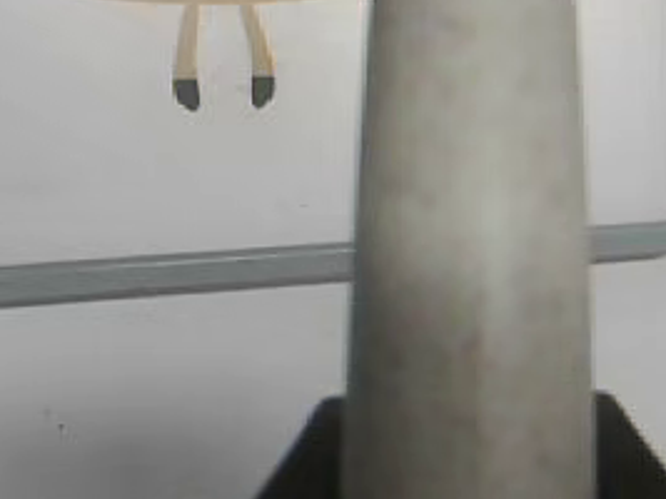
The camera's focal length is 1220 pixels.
1. For the log: distance between the handle near <465, 310> and the spot at pixel <350, 56>, in m? A rough figure will do.
about 0.20 metres
2. Determine whether the handle near <465, 310> is located at a distance greater than 0.15 metres from the camera.
no
3. Give the depth of the spot at pixel <350, 56> relative to the camera. Give it in m. A rough figure will do.
about 0.27 metres
